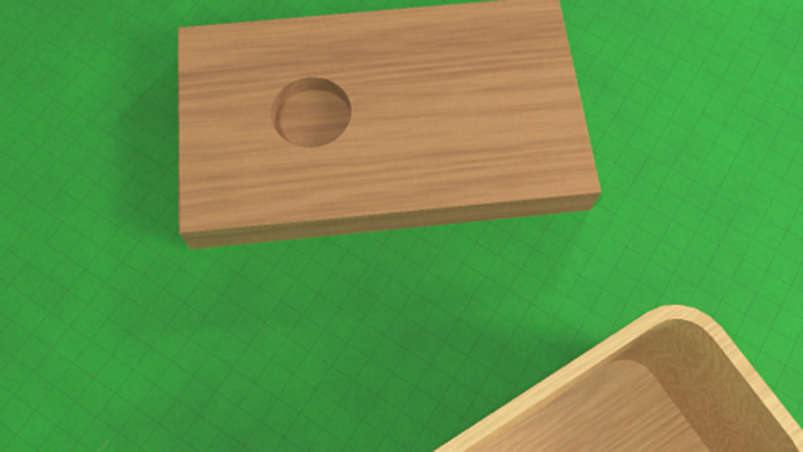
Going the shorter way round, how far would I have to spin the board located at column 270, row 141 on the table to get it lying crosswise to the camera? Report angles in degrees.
6
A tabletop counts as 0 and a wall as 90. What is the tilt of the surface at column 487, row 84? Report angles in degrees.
0
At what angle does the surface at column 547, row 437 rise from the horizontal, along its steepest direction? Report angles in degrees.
0
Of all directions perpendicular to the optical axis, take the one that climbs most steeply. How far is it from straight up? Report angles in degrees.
68
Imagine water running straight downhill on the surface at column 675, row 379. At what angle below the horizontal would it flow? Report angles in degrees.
90
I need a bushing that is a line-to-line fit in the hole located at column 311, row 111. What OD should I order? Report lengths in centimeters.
3
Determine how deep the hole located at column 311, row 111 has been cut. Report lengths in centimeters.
1
